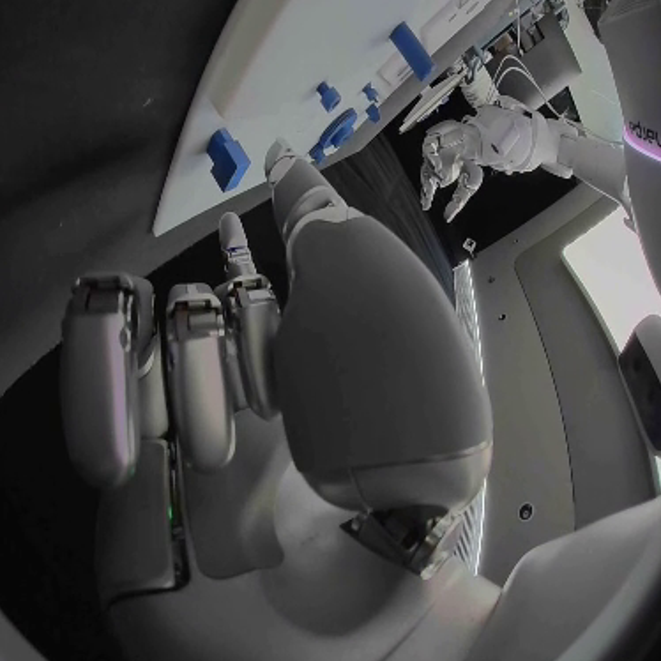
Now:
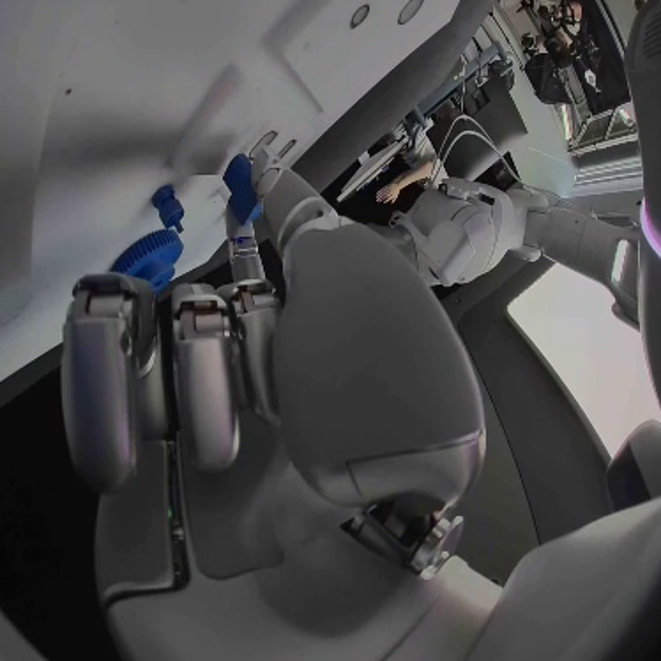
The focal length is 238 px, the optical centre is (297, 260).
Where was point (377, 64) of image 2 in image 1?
[452, 30]
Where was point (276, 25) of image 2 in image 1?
[424, 26]
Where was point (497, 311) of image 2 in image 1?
[553, 255]
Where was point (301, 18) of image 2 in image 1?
[432, 24]
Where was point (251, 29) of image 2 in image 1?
[418, 28]
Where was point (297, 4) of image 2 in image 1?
[431, 19]
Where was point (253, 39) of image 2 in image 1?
[417, 31]
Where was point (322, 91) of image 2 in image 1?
[429, 46]
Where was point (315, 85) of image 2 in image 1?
[428, 44]
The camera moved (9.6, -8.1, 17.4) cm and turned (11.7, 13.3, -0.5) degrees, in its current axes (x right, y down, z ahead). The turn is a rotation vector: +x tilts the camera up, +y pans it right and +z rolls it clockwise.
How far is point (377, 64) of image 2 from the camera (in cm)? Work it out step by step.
Match in image 1: (452, 30)
Lens distortion: too large to triangulate
Estimated depth ≈ 15.8 cm
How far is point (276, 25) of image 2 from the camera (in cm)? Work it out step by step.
Match in image 1: (424, 26)
Lens distortion: too large to triangulate
Estimated depth ≈ 7.8 cm
